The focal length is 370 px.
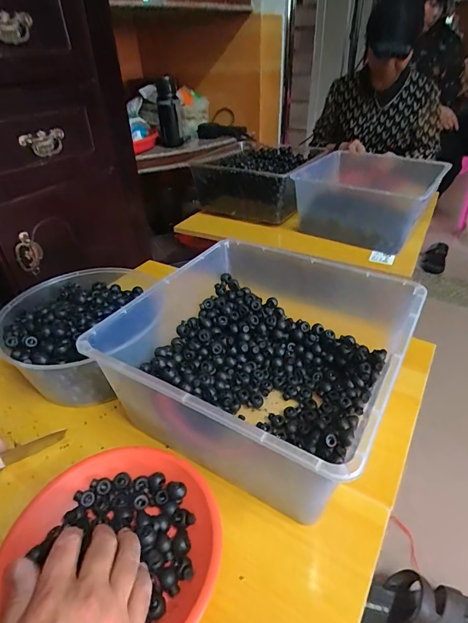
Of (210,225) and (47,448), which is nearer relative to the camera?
(47,448)

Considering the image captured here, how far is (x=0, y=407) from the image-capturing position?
1.614 feet

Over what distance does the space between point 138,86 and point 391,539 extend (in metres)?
1.644

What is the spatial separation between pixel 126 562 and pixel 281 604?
0.137 meters

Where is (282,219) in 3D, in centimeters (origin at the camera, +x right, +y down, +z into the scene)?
(12.4, -23.5, 93.4)

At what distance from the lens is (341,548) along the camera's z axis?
0.343 meters

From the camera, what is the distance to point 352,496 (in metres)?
0.376

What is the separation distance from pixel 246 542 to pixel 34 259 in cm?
66.0

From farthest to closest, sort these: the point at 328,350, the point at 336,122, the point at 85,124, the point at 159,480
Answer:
the point at 336,122
the point at 85,124
the point at 328,350
the point at 159,480

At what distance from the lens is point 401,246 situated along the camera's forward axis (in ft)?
2.608

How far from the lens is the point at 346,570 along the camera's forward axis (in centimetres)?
32.9

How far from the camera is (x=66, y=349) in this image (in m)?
0.473

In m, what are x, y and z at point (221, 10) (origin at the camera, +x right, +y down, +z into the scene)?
(-0.038, -0.928, 1.133)

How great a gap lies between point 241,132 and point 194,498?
1.424 m

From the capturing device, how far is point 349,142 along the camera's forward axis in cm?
122.8

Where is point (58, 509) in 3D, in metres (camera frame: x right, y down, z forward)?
(-0.176, 0.199, 0.369)

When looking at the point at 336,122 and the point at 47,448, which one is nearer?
the point at 47,448

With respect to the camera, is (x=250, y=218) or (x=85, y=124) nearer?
(x=85, y=124)

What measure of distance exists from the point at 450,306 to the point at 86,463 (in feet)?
4.697

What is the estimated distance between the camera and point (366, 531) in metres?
0.352

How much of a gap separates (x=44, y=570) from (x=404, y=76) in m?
1.444

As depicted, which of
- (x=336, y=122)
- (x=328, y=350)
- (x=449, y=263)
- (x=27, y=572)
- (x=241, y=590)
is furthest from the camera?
(x=449, y=263)

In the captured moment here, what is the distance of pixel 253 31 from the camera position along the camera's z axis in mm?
1270
